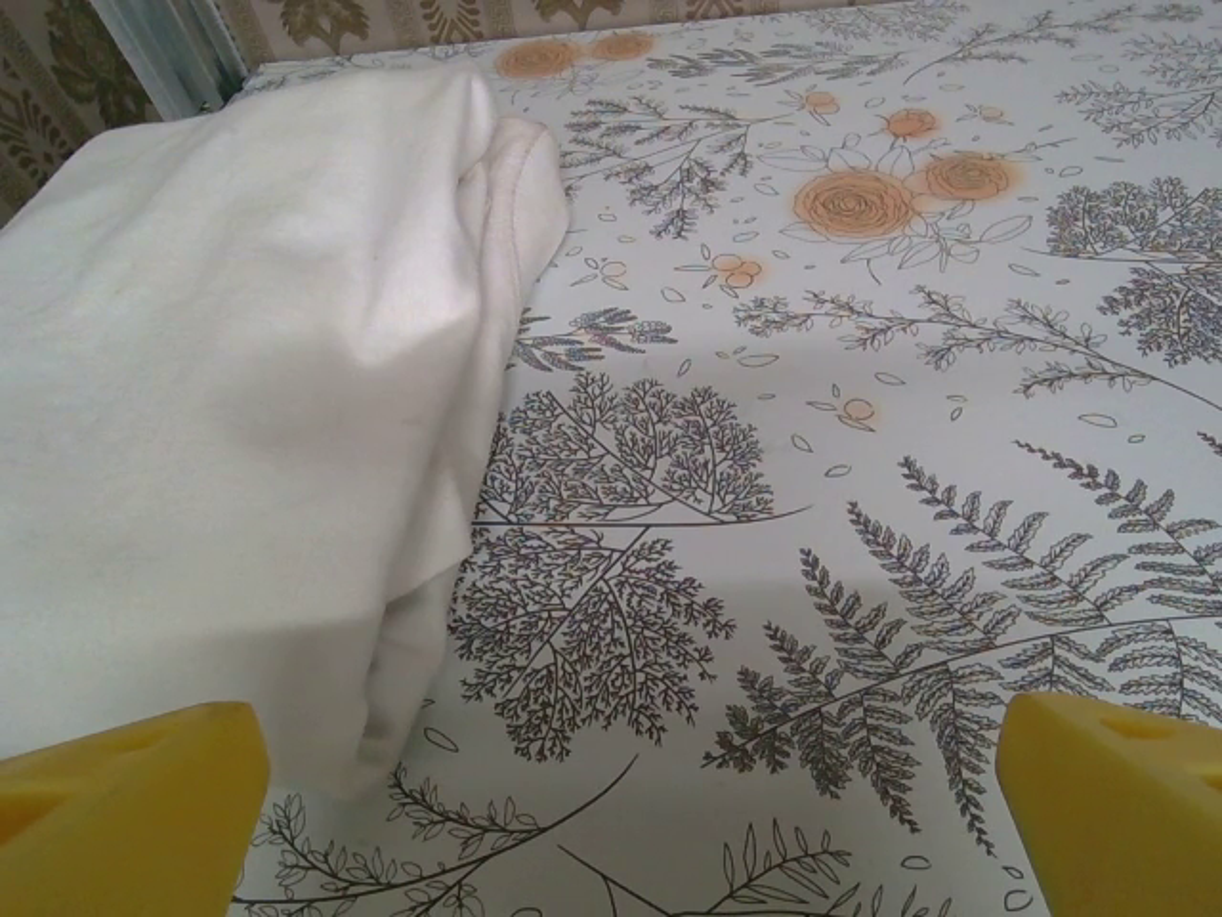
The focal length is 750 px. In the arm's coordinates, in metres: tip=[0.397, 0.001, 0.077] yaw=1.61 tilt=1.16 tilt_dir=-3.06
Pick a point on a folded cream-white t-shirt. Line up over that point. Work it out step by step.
Folded cream-white t-shirt: pixel (251, 383)
Going straight down, the gripper lands at: (663, 848)
Offset right in the picture ≈ -0.089 m
Offset up in the picture ≈ 0.091 m
Picture right, in the arm's axes = (cos(yaw), sin(yaw)) = (cos(1.61), sin(1.61)) = (-0.039, 0.999)
Picture up, in the arm's axes = (-sin(yaw), cos(yaw)) = (-0.999, -0.039)
Move = offset right × picture right + offset up × picture up = -0.089 × (-0.039, 0.999) + 0.091 × (-0.999, -0.039) = (-0.087, -0.092) m
New position = tip + move = (0.397, 0.001) + (-0.087, -0.092) = (0.310, -0.091) m
Distance to move = √((-0.087)² + (-0.092)²) = 0.127 m
Already lined up (within 0.02 m)? 0.127 ≥ 0.02, so no
